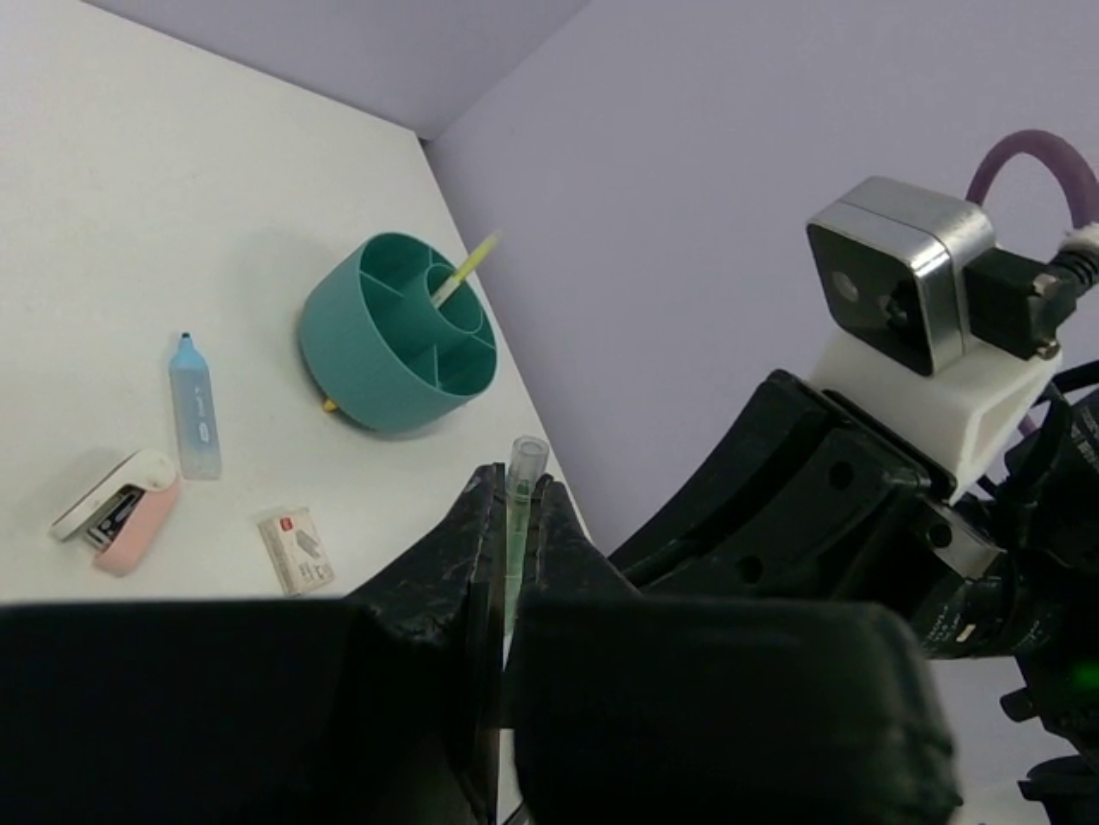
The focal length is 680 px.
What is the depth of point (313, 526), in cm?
46.1
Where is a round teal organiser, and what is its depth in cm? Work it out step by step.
Pixel: (399, 332)
Opposite edges: (336, 268), (454, 408)
Span in the image = √((454 − 336)² + (408 − 268)²) = 183 px
Physical span ≈ 13.7 cm
Depth = focal length × physical span / span in the image = 680 × 13.7 / 183 = 50.9 cm
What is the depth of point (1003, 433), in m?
0.169
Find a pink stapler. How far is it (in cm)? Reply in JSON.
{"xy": [117, 507], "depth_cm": 36.0}
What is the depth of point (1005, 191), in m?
0.580
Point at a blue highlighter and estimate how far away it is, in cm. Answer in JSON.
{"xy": [194, 406], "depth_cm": 43.3}
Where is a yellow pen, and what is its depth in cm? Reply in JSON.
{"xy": [464, 272], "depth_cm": 53.9}
